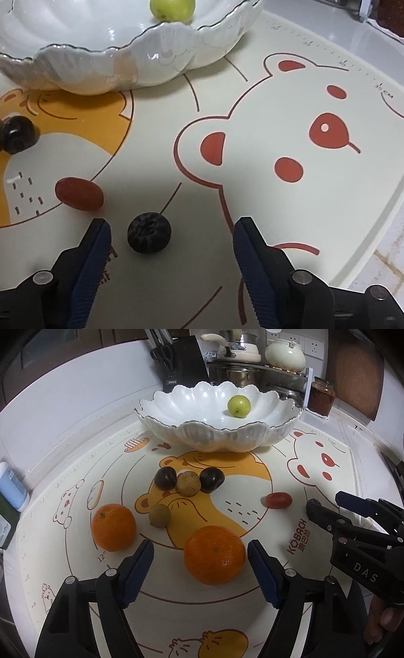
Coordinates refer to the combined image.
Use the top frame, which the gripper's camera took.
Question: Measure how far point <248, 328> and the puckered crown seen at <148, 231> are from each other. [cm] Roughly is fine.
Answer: Point <248, 328> and the puckered crown seen at <148, 231> are 7 centimetres apart.

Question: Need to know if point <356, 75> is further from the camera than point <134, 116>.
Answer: yes

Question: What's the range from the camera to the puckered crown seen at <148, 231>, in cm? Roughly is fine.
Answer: By my estimate, the puckered crown seen at <148, 231> is 13 centimetres from the camera.

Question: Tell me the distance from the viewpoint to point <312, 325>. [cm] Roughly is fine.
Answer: Point <312, 325> has a depth from the camera of 5 centimetres.

